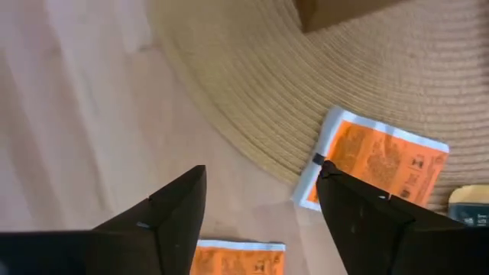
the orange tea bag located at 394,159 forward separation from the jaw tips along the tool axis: 4.0 cm.
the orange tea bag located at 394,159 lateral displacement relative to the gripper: Right by 8.2 cm.
